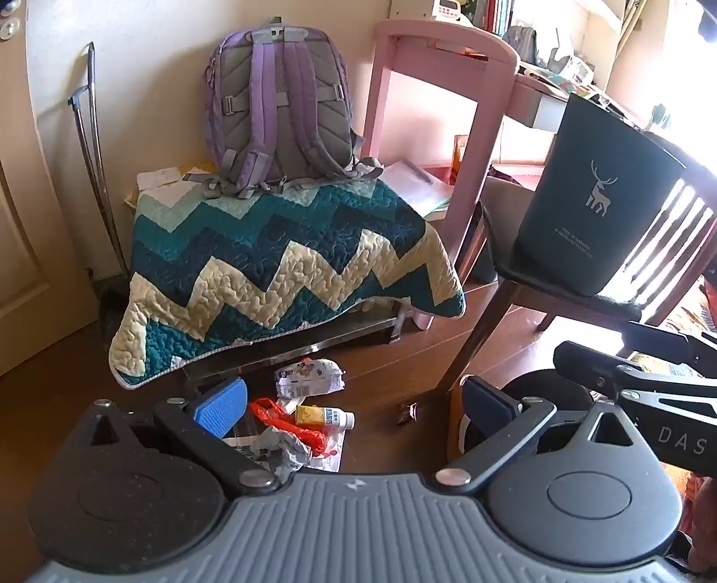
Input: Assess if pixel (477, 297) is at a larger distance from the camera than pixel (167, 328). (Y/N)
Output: Y
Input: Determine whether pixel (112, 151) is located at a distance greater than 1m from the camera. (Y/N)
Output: N
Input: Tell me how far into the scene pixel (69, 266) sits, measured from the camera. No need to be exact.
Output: Roughly 0.68m.
